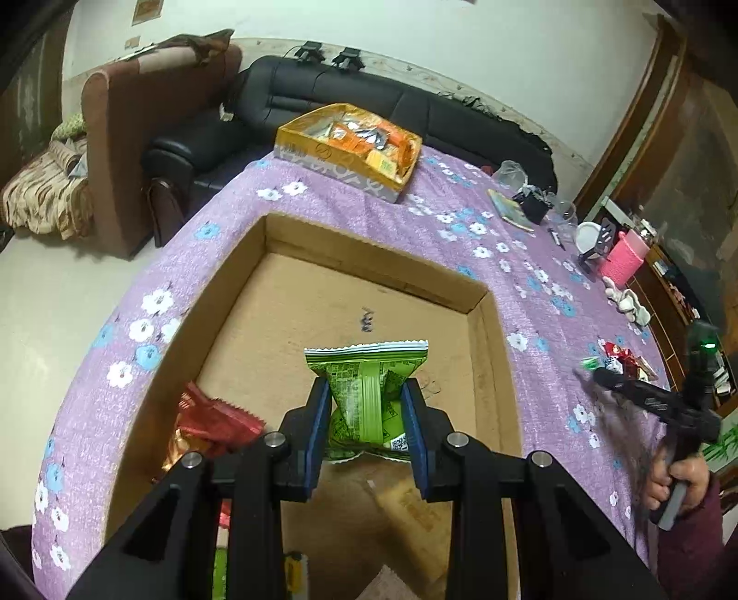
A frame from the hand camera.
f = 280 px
is the point at (306, 289) more distant from the lens than the point at (563, 336)
Answer: no
Need depth of the point at (575, 357) from the camera. (in millimeters)
Answer: 275
Straight-line distance, the point at (469, 93) to the point at (575, 357), in millimeters?
Answer: 1585
How far does the point at (297, 76) lie from the point of view of this shot, in millimeters?
Answer: 992
What's the z-distance of the point at (551, 175) from the camera, in millimeters?
Answer: 1241
Camera distance of the point at (469, 93), in millimeters?
Answer: 1163
How far would I have to move to get from the point at (563, 336) to the point at (371, 329) in a straight line, in millimeters?
Answer: 253
